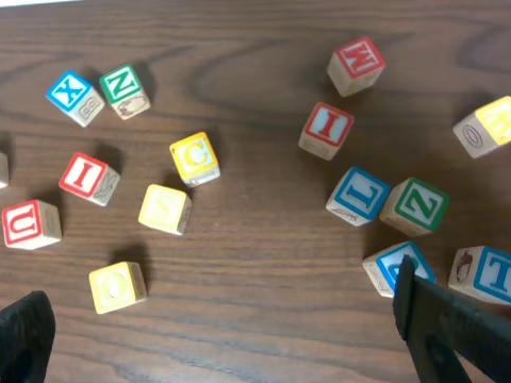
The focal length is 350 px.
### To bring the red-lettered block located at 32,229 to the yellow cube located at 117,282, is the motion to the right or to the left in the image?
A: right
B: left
A

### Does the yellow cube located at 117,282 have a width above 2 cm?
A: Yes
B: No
A

